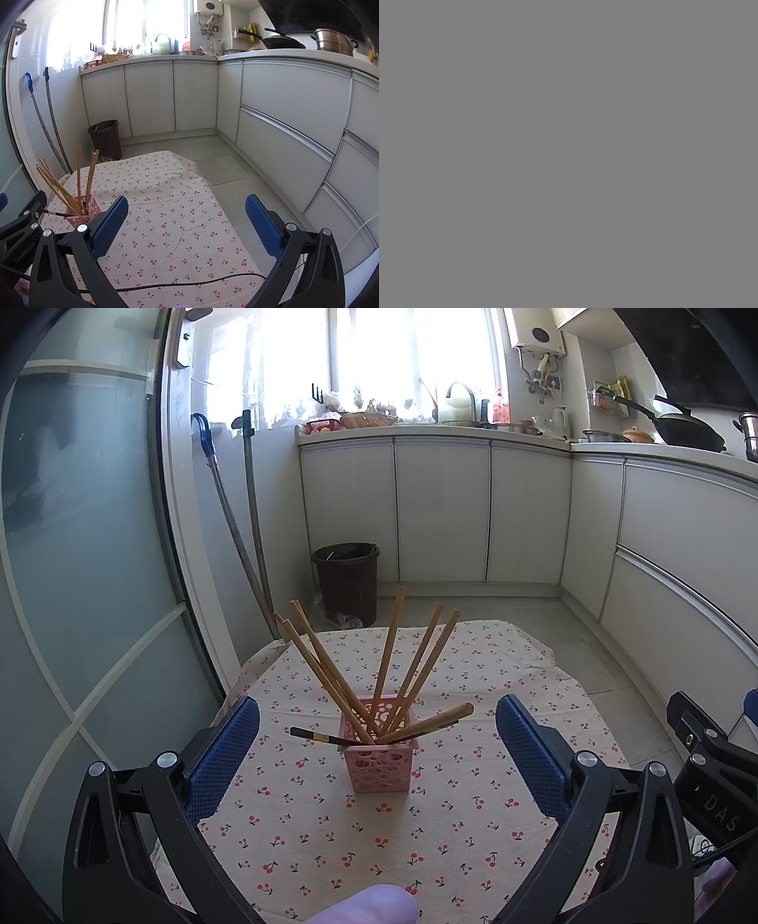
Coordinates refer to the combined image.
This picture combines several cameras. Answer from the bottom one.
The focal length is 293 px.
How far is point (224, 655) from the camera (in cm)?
47.5
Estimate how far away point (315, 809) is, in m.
0.28
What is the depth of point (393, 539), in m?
1.22
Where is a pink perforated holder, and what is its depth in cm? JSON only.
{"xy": [380, 754], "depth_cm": 26.2}
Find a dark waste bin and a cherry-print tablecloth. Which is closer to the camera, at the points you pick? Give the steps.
Dark waste bin: pixel (347, 583), depth ≈ 103.6 cm
Cherry-print tablecloth: pixel (426, 830), depth ≈ 25.4 cm
Depths: 25.4 < 103.6
Closer to the camera: cherry-print tablecloth
